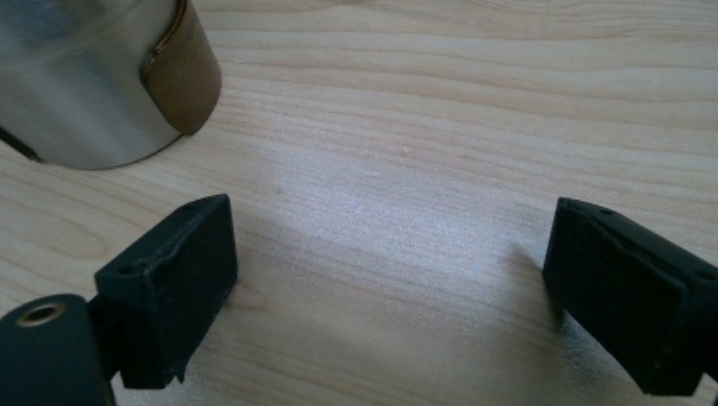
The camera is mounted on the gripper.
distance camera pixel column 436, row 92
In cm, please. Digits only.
12.9
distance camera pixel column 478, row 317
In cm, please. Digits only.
9.5
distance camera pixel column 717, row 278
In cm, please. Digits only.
5.6
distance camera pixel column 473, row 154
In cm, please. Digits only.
11.8
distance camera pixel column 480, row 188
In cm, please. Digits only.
11.2
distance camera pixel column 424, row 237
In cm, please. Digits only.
10.5
